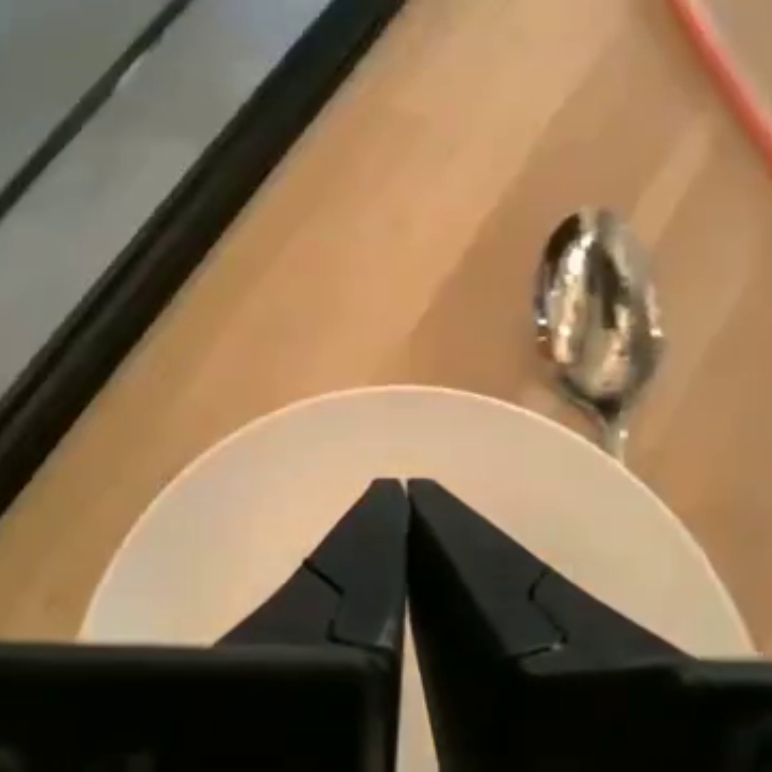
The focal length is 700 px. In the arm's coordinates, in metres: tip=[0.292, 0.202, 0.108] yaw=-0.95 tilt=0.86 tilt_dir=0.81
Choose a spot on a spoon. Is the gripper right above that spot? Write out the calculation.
Spoon: pixel (592, 288)
Spot straight below the gripper: (444, 637)
Error right in the picture ≈ 0.065 m
Error up in the picture ≈ 0.120 m
Picture right, in the arm's axes = (cos(yaw), sin(yaw)) = (cos(-0.95), sin(-0.95)) = (0.582, -0.813)
Picture up, in the arm's axes = (-sin(yaw), cos(yaw)) = (0.813, 0.582)
Move = error right * picture right + error up * picture up = 0.065 * (0.582, -0.813) + 0.120 * (0.813, 0.582) = (0.135, 0.017) m
Target = tip + move = (0.292, 0.202) + (0.135, 0.017) = (0.427, 0.219) m
Distance to move = sqrt(0.135^2 + 0.017^2) = 0.136 m
Lined up (within 0.02 m)? 0.136 >= 0.02, so no
